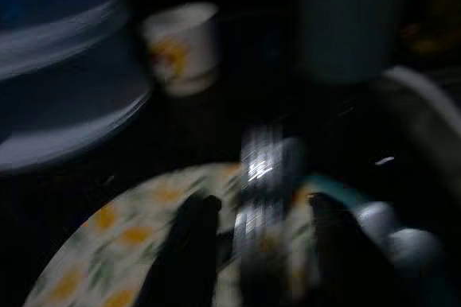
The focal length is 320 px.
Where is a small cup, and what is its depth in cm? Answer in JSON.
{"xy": [178, 33], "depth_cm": 36.0}
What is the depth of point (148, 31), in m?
0.368
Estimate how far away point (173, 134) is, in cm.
33.2
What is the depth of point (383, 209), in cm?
16.5
